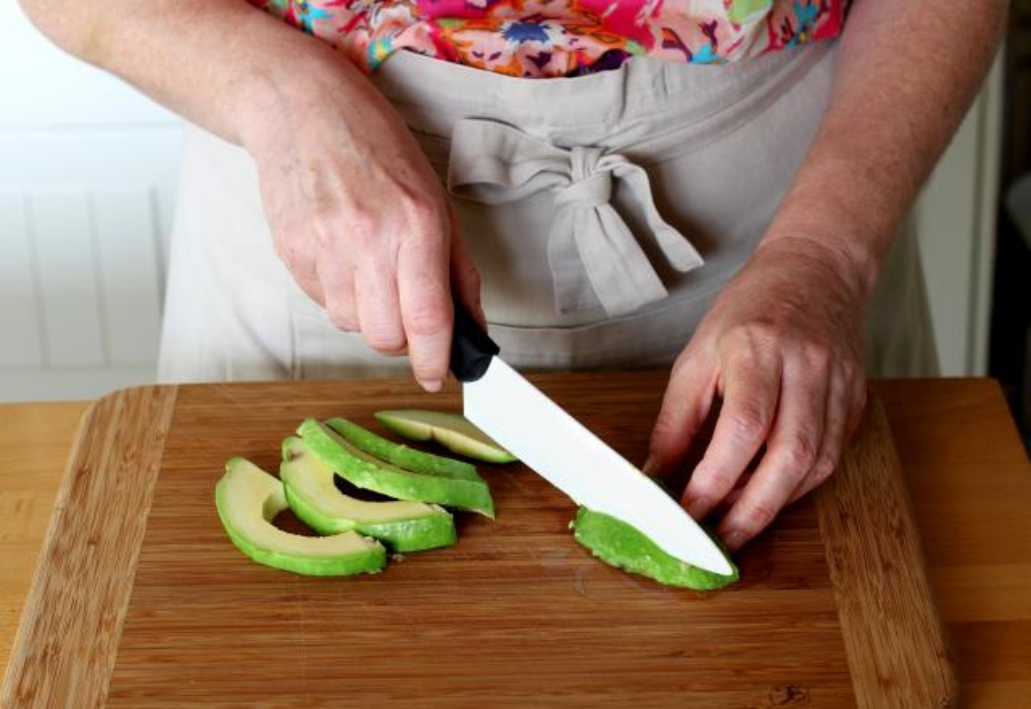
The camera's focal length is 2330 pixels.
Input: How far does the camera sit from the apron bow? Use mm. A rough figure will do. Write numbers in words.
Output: One thousand one hundred thirty-nine millimetres
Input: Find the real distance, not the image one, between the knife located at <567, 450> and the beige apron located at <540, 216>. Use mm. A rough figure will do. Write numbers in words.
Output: One hundred fifty-six millimetres
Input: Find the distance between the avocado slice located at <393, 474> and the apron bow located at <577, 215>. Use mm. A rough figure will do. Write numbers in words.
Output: One hundred seventy-two millimetres
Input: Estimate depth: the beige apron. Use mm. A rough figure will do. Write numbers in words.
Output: One thousand one hundred fifty-five millimetres
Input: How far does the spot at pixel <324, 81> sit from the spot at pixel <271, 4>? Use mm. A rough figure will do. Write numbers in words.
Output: One hundred three millimetres
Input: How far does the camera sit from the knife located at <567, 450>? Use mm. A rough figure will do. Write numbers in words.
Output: One thousand forty-six millimetres
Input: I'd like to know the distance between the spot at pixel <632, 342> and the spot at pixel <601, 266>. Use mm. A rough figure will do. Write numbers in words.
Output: Sixty-seven millimetres
